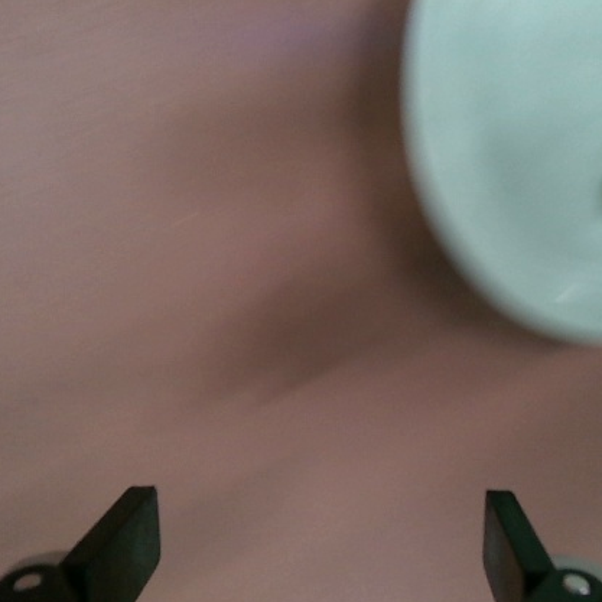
### From the wrist camera, does the green plate at [553, 62] show up left or right of the gripper? Tell me briefly.
Should be right.

### Teleop question: on the wrist feed, do I drive up or down to aim at the green plate at [553, 62]? Tell me briefly.
Move the hand up.

